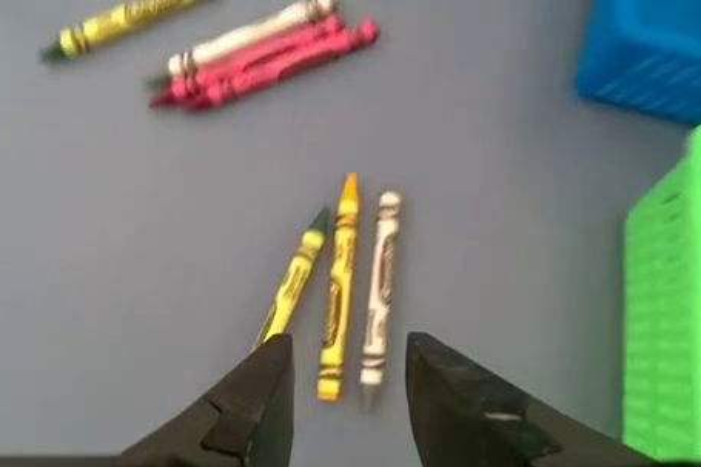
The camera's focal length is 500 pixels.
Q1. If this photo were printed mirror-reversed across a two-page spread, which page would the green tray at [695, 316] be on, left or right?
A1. left

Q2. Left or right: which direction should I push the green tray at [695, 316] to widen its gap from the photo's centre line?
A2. right

